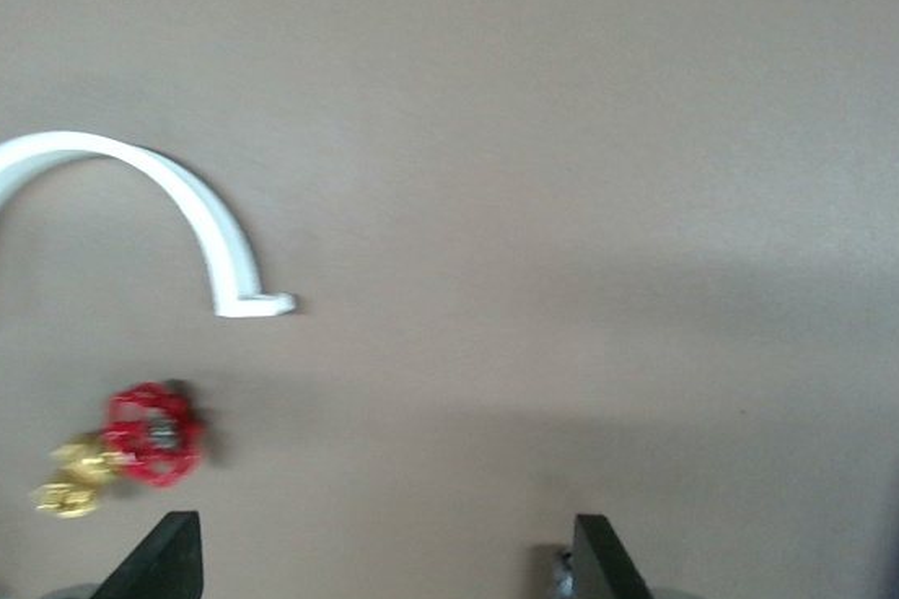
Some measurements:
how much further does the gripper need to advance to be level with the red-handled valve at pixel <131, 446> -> 11.8 centimetres.
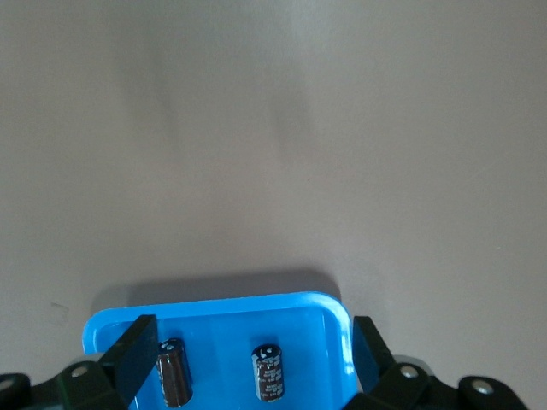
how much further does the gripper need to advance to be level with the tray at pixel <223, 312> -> 14.3 centimetres.
